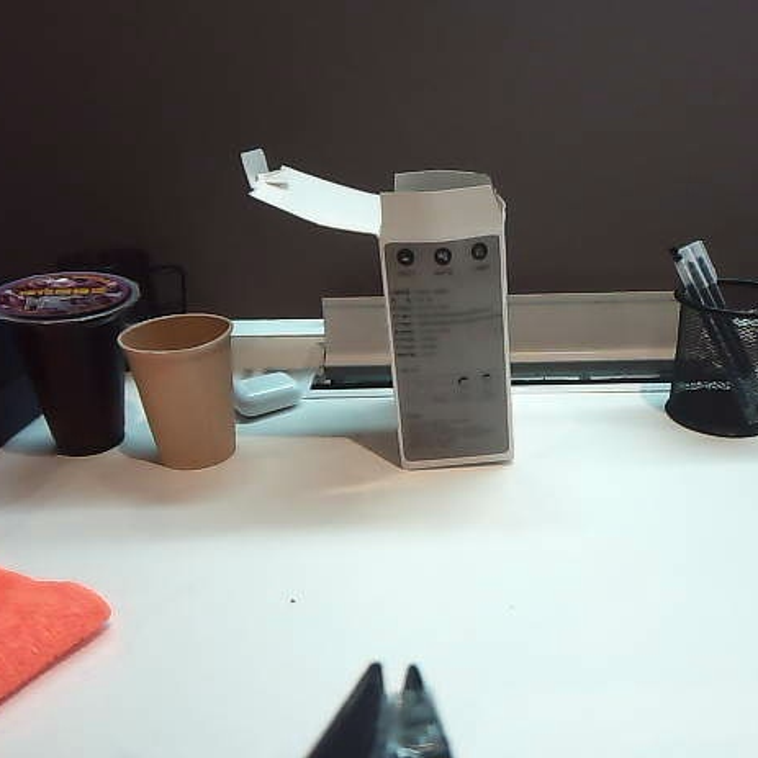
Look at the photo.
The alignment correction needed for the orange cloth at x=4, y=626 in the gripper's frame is 0.214 meters to the left and 0.192 meters down.
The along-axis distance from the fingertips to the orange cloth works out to 0.193 meters.
